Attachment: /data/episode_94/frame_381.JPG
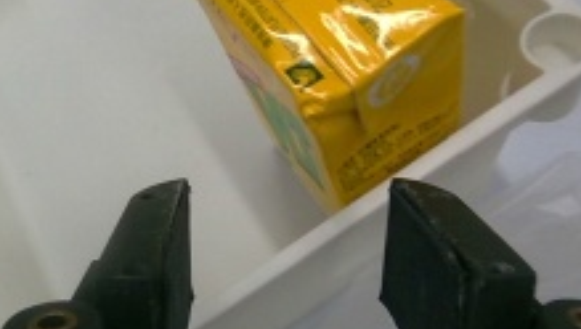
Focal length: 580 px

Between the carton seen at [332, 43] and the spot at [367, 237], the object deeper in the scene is the spot at [367, 237].
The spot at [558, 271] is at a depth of 194 mm.
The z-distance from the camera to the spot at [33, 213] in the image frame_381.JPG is 259 mm.
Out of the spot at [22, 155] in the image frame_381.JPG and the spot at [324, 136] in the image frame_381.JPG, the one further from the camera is the spot at [22, 155] in the image frame_381.JPG.
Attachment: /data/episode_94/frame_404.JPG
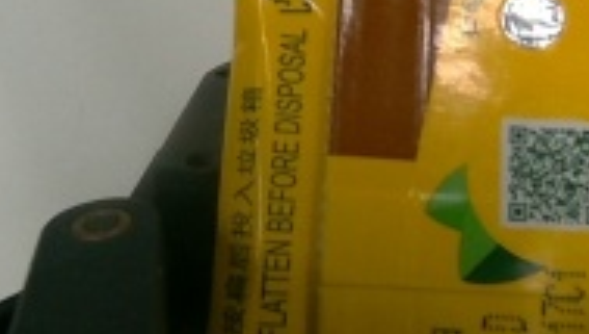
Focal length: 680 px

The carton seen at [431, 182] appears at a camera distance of 72 mm.
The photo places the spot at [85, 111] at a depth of 182 mm.
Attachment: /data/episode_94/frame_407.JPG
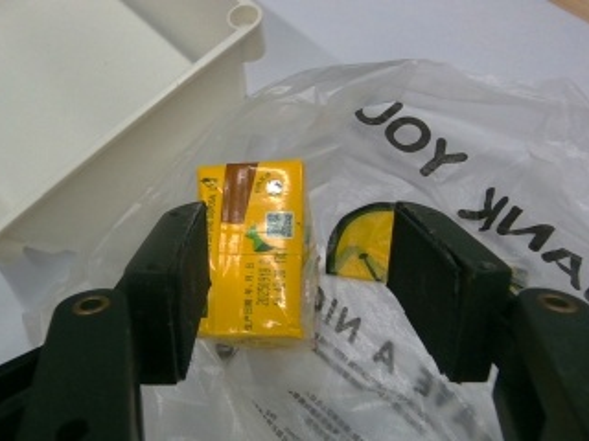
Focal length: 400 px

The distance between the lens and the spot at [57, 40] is 320 mm.
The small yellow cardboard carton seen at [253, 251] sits 136 mm from the camera.
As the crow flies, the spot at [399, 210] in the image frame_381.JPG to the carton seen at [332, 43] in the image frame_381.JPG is 46 mm.
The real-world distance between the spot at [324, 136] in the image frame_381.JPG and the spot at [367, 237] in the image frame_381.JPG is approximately 44 mm.
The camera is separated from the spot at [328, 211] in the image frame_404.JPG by 74 mm.
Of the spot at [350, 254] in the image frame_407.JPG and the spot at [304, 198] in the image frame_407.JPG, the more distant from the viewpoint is the spot at [350, 254] in the image frame_407.JPG.
